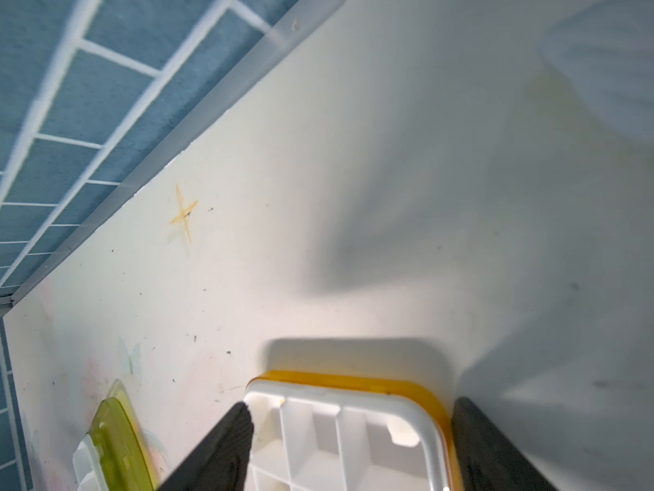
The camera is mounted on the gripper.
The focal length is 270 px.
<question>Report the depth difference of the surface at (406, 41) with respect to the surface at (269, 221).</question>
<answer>Roughly -43 millimetres</answer>
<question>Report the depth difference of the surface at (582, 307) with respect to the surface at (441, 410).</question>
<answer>Roughly -22 millimetres</answer>
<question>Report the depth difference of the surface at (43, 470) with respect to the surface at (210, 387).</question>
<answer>Roughly 275 millimetres</answer>
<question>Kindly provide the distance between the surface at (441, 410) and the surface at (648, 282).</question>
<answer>Roughly 69 millimetres</answer>
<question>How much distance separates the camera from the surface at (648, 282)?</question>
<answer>Roughly 66 millimetres</answer>
